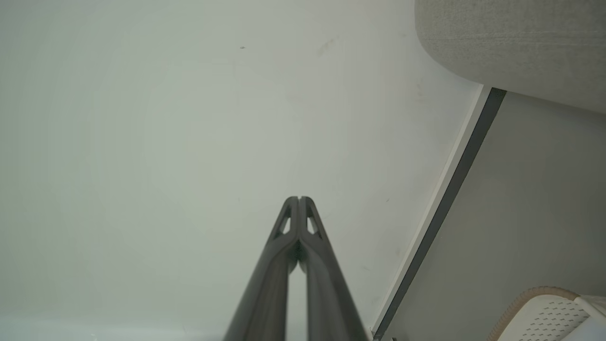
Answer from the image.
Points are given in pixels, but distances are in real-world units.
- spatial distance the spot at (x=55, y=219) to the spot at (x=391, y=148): 0.94 meters.
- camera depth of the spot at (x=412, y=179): 0.62 meters.
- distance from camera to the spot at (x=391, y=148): 0.57 meters.
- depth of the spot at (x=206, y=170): 0.58 meters.
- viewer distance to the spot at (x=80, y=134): 0.51 meters.
